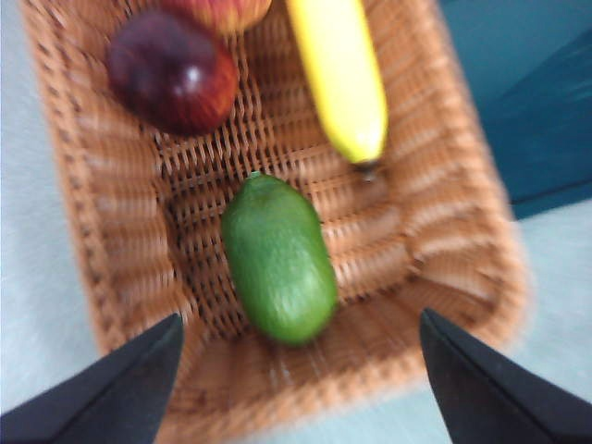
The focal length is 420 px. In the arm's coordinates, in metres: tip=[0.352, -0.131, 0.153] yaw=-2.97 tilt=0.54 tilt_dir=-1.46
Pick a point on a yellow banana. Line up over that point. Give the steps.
Yellow banana: at (331, 31)
Going straight down, the gripper lands at: (299, 315)
Gap right in the picture ≈ 0.016 m
Gap up in the picture ≈ 0.146 m
Picture right, in the arm's axes = (cos(yaw), sin(yaw)) = (cos(-2.97), sin(-2.97)) = (-0.985, -0.171)
Picture up, in the arm's axes = (-sin(yaw), cos(yaw)) = (0.171, -0.985)
Move = gap right × picture right + gap up × picture up = 0.016 × (-0.985, -0.171) + 0.146 × (0.171, -0.985) = (0.009, -0.147) m
Target = tip + move = (0.352, -0.131) + (0.009, -0.147) = (0.361, -0.278) m
Length of the move = √(0.009² + (-0.147)²) = 0.147 m
Lined up before moving (within 0.02 m)? 0.147 ≥ 0.02, so no
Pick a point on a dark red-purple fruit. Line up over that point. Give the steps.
Dark red-purple fruit: at (173, 76)
Going straight down, the gripper lands at: (299, 315)
Gap right in the picture ≈ -0.059 m
Gap up in the picture ≈ 0.109 m
Picture right, in the arm's axes = (cos(yaw), sin(yaw)) = (cos(-2.97), sin(-2.97)) = (-0.985, -0.171)
Picture up, in the arm's axes = (-sin(yaw), cos(yaw)) = (0.171, -0.985)
Move = gap right × picture right + gap up × picture up = -0.059 × (-0.985, -0.171) + 0.109 × (0.171, -0.985) = (0.077, -0.097) m
Target = tip + move = (0.352, -0.131) + (0.077, -0.097) = (0.429, -0.228) m
Length of the move = √(0.077² + (-0.097)²) = 0.124 m
Lined up before moving (within 0.02 m)? 0.124 ≥ 0.02, so no
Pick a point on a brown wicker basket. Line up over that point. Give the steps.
Brown wicker basket: at (420, 236)
Going straight down, the gripper lands at: (299, 315)
Gap right in the picture ≈ 0.070 m
Gap up in the picture ≈ 0.043 m
Picture right, in the arm's axes = (cos(yaw), sin(yaw)) = (cos(-2.97), sin(-2.97)) = (-0.985, -0.171)
Picture up, in the arm's axes = (-sin(yaw), cos(yaw)) = (0.171, -0.985)
Move = gap right × picture right + gap up × picture up = 0.070 × (-0.985, -0.171) + 0.043 × (0.171, -0.985) = (-0.062, -0.054) m
Target = tip + move = (0.352, -0.131) + (-0.062, -0.054) = (0.290, -0.185) m
Length of the move = √((-0.062)² + (-0.054)²) = 0.082 m
Lined up before moving (within 0.02 m)? 0.082 ≥ 0.02, so no
